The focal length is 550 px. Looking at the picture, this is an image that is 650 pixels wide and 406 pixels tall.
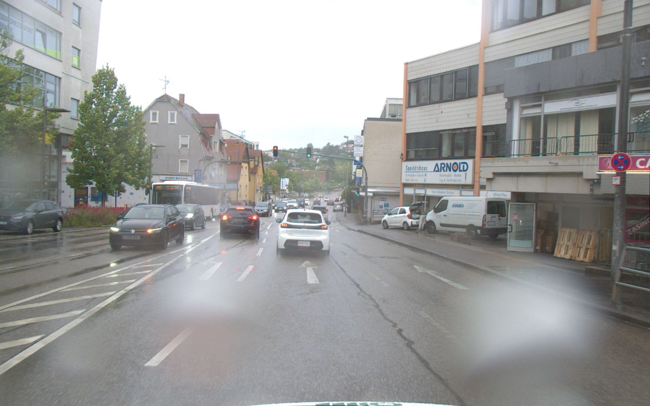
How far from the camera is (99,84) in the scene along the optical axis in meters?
46.0

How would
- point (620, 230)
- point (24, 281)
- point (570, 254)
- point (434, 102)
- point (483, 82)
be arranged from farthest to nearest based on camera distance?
point (434, 102) → point (483, 82) → point (570, 254) → point (620, 230) → point (24, 281)

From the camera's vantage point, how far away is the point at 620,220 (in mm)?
20619

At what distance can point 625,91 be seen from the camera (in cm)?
2059

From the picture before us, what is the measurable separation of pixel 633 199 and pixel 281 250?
13.6 m

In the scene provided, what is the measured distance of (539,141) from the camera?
2183 centimetres

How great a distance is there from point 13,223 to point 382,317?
22147 millimetres

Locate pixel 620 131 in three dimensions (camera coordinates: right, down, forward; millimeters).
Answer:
(10983, -2471, 20715)

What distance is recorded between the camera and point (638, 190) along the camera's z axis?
1804 cm

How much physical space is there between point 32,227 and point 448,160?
2447cm

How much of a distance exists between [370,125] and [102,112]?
28231 millimetres

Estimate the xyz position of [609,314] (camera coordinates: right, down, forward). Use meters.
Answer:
(4.45, 1.74, 8.70)

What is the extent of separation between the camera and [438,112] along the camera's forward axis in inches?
1474

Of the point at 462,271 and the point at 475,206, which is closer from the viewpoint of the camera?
the point at 462,271

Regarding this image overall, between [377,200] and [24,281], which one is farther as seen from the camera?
[377,200]

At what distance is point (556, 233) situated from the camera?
24.8 m

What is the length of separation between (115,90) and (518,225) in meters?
36.4

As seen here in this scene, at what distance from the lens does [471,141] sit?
38801 millimetres

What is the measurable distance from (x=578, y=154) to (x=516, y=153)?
4789 millimetres

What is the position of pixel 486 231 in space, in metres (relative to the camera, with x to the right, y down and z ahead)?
(8.48, 1.65, 29.63)

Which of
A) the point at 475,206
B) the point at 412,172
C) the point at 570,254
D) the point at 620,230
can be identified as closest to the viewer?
the point at 620,230

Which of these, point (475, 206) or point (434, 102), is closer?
point (475, 206)

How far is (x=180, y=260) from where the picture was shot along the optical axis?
48.8ft
